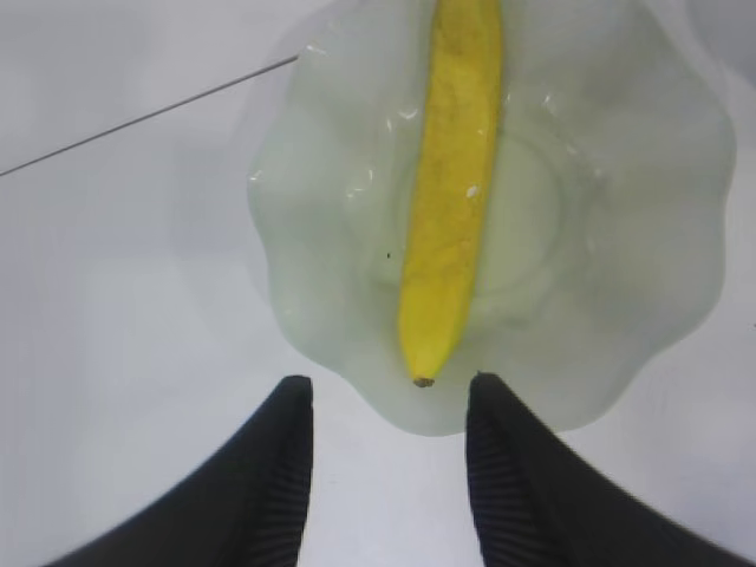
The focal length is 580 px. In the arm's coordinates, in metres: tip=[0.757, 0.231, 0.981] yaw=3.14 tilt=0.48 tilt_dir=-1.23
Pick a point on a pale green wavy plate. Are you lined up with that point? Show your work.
Pale green wavy plate: pixel (614, 235)
Going straight down, the gripper lands at: (442, 357)
Gap right in the image ≈ 0.084 m
Gap up in the image ≈ 0.060 m
Image right, in the arm's axes = (cos(yaw), sin(yaw)) = (cos(3.14), sin(3.14)) = (-1.000, 0.002)
Image up, in the arm's axes = (-sin(yaw), cos(yaw)) = (-0.002, -1.000)
Move = gap right * image right + gap up * image up = 0.084 * (-1.000, 0.002) + 0.060 * (-0.002, -1.000) = (-0.084, -0.060) m
Target = tip + move = (0.757, 0.231) + (-0.084, -0.060) = (0.673, 0.171) m
Length of the move = sqrt((-0.084)^2 + (-0.060)^2) = 0.103 m
Lined up (within 0.02 m)? 0.103 >= 0.02, so no
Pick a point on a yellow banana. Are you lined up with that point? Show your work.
Yellow banana: pixel (450, 202)
Going straight down, the gripper lands at: (442, 357)
Gap right in the image ≈ 0.004 m
Gap up in the image ≈ 0.075 m
Image right, in the arm's axes = (cos(yaw), sin(yaw)) = (cos(3.14), sin(3.14)) = (-1.000, 0.002)
Image up, in the arm's axes = (-sin(yaw), cos(yaw)) = (-0.002, -1.000)
Move = gap right * image right + gap up * image up = 0.004 * (-1.000, 0.002) + 0.075 * (-0.002, -1.000) = (-0.004, -0.075) m
Target = tip + move = (0.757, 0.231) + (-0.004, -0.075) = (0.753, 0.156) m
Length of the move = sqrt((-0.004)^2 + (-0.075)^2) = 0.075 m
Lined up (within 0.02 m)? 0.075 >= 0.02, so no
